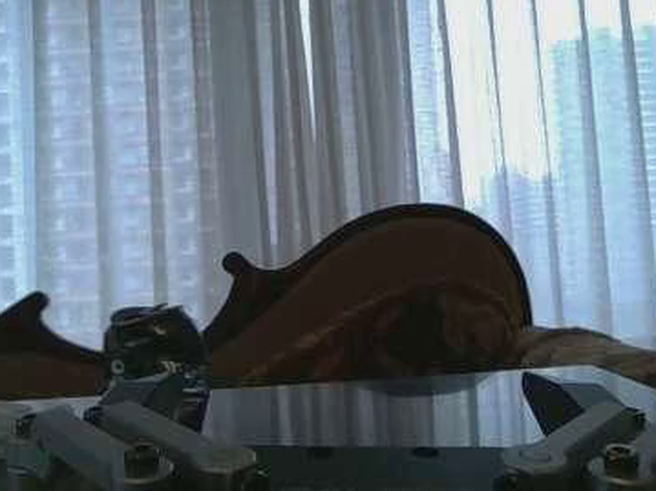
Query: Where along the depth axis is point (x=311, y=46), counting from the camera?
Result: Depth: 2.60 m.
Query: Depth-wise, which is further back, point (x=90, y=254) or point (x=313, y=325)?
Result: Point (x=90, y=254), by depth.
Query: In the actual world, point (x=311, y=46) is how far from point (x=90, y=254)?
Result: I get 1.09 m.
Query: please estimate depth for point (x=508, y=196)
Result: Maybe 2.60 m.
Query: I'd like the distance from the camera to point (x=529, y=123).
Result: Its depth is about 2.61 m.
